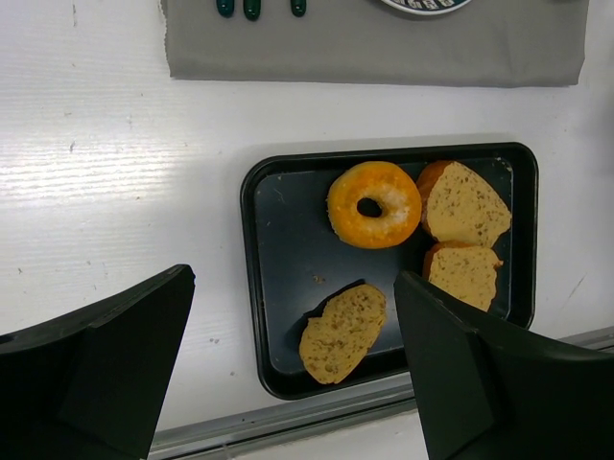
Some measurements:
pixel (502, 127)/pixel (92, 376) farther from lens - Pixel (502, 127)
pixel (364, 399)/pixel (42, 307) farther from lens - Pixel (364, 399)
pixel (575, 70)/pixel (69, 142) farther from lens - Pixel (575, 70)
est. distance pixel (502, 127) to pixel (575, 70) - 11.0 centimetres
depth to pixel (402, 374) - 44.2 centimetres
estimated 3D distance, pixel (42, 307) to pixel (69, 142) - 14.0 centimetres
distance from pixel (364, 399) to pixel (92, 376) - 41.4 centimetres
